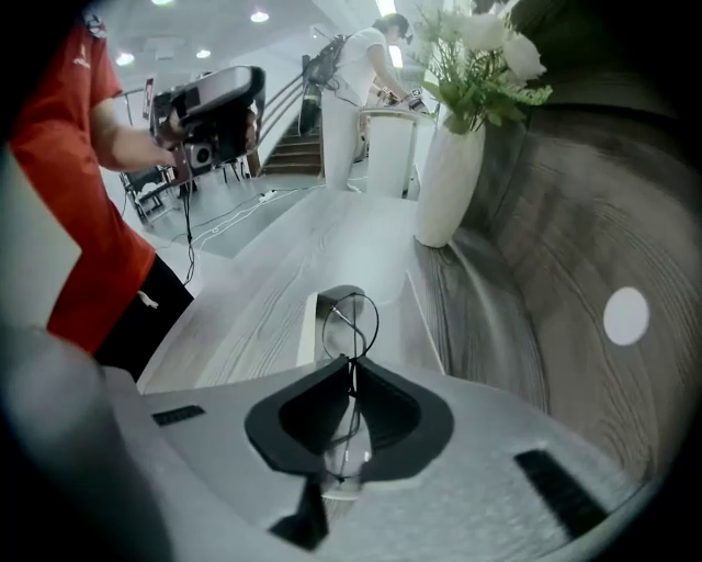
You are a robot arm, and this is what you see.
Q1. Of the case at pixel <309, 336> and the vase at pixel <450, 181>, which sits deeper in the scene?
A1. The vase.

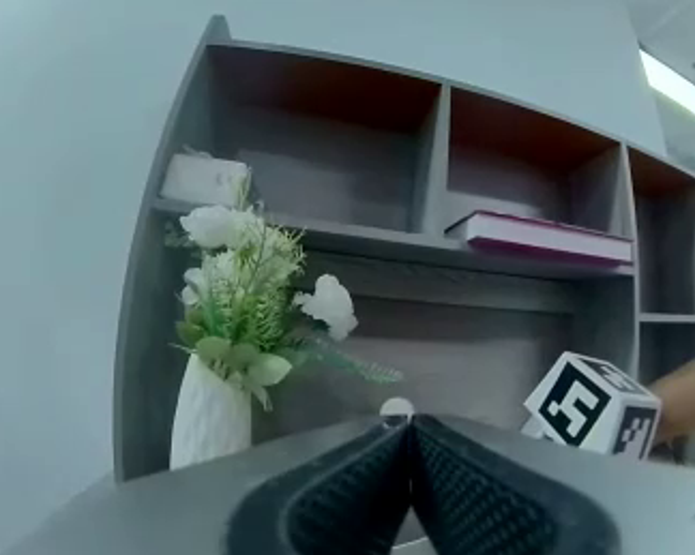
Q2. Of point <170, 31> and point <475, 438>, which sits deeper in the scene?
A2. Point <170, 31>.

